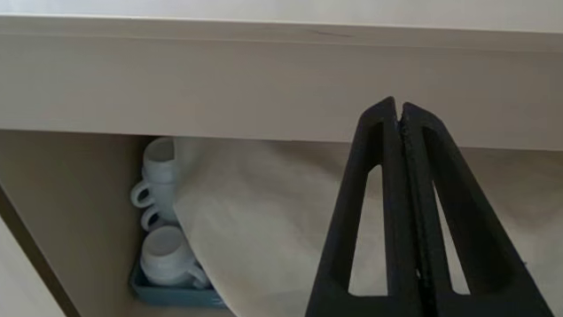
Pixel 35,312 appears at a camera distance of 644 mm.
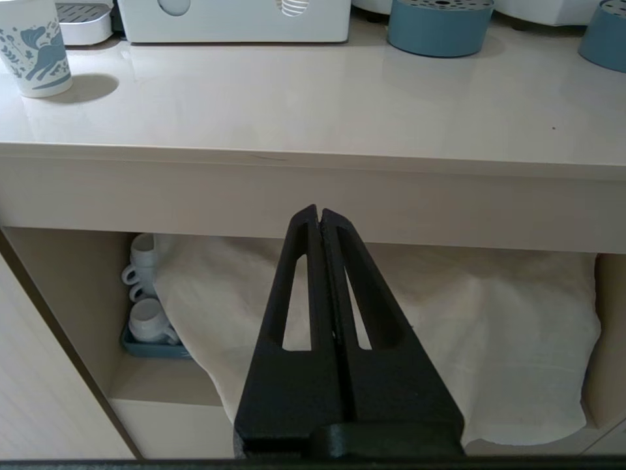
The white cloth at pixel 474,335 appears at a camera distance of 652 mm.
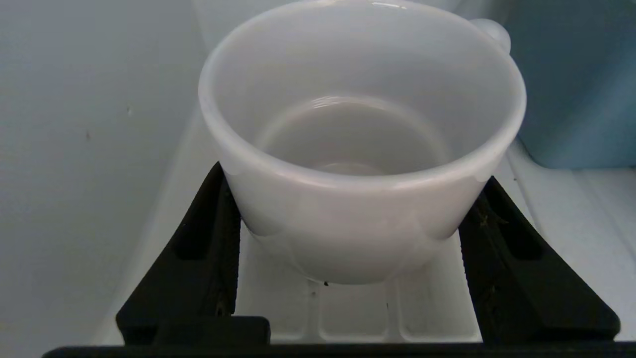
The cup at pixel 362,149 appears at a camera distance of 138 mm.
